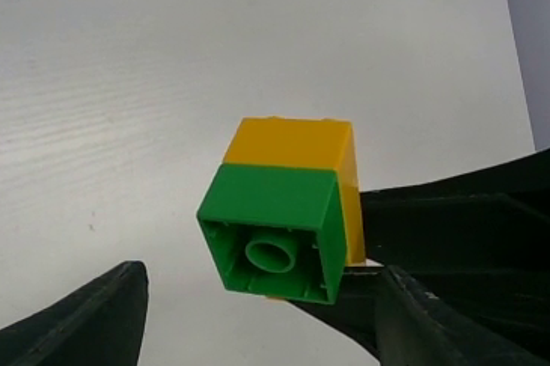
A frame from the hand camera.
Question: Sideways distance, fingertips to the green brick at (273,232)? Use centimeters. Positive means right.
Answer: +0.4

